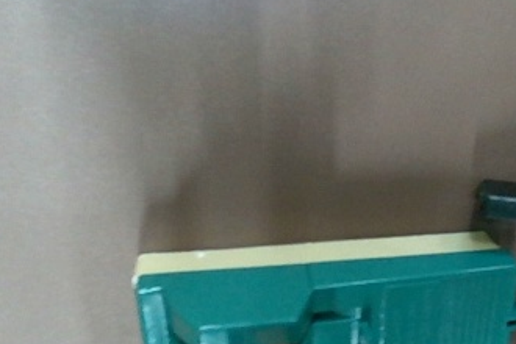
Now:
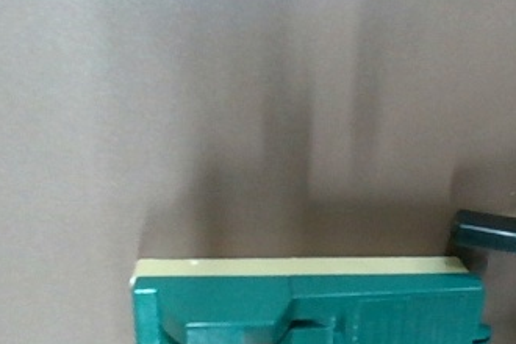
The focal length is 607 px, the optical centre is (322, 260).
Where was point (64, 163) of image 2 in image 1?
[49, 154]
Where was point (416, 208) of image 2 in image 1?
[437, 181]
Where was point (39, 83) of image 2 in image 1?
[14, 66]
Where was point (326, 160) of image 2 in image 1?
[337, 133]
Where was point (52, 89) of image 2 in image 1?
[29, 72]
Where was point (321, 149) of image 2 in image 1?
[331, 122]
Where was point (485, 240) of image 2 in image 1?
out of view
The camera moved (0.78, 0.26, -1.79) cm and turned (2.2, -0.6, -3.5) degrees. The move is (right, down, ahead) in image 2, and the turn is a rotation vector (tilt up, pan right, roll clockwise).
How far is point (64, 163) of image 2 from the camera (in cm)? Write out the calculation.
Same point in image 1: (49, 154)
Lens distortion: small
Without the rotation = (49, 154) rotated by (-2.2, 0.6, 3.5) degrees = (65, 162)
Shift in x = 65 − 64 = 1 px, too small to triangulate
Estimated depth ≈ 19.8 cm
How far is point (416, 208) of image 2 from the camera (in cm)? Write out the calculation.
Same point in image 1: (437, 181)
Lens distortion: small
Without the rotation = (437, 181) rotated by (-2.2, 0.6, 3.5) degrees = (447, 212)
Shift in x = 447 − 416 = 31 px
Pixels from centre = 447 − 322 = 125 px
Depth = (focal length × move right − pixels from centre × move ahead) / shift = (607 × 0.78 − 125 × (-1.79)) / 31 = (473.46 − (-223.75)) / 31 = 697.21 / 31 = 22.5 cm
